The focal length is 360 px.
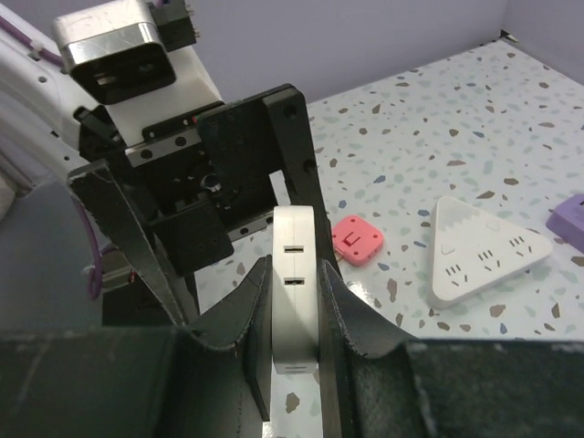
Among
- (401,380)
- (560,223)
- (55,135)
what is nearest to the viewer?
(401,380)

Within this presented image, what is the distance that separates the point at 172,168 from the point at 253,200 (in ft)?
0.187

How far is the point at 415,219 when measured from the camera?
48.8 cm

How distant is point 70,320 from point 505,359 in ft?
1.840

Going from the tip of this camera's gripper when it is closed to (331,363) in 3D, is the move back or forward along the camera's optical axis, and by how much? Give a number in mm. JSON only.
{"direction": "back", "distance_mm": 75}

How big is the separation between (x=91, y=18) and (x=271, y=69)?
577mm

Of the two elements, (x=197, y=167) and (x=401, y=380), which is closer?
(x=401, y=380)

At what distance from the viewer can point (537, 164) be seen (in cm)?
51.1

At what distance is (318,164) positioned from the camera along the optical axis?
591mm

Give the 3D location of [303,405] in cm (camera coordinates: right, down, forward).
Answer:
(0.4, 18.6, 36.6)

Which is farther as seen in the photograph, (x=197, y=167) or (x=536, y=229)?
(x=536, y=229)

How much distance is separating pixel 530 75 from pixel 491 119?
151 mm

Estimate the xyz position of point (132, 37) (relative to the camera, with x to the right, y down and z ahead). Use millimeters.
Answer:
(-70, -78, 149)

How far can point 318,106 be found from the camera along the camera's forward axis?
2.285 ft

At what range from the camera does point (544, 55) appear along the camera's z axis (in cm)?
68.3

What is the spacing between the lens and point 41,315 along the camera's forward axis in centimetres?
49.0

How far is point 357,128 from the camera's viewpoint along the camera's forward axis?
63.4 cm

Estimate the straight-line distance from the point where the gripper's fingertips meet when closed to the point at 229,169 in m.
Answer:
0.089

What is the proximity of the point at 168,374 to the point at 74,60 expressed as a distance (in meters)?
0.158

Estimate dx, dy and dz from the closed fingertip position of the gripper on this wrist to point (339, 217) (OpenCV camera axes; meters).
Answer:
(0.059, -0.028, 0.364)

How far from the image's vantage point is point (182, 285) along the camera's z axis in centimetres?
21.4

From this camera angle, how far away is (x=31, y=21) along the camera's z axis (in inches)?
20.09

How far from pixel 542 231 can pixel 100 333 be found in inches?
20.50

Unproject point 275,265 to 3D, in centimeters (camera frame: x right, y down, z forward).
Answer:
(-0.9, 1.5, 12.8)

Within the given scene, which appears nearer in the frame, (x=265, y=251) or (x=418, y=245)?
(x=418, y=245)

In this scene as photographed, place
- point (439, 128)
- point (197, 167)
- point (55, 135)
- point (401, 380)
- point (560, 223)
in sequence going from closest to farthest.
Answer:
point (401, 380), point (197, 167), point (55, 135), point (560, 223), point (439, 128)

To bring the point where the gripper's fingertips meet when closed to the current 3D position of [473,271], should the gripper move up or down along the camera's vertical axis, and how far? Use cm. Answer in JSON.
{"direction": "down", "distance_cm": 3.4}
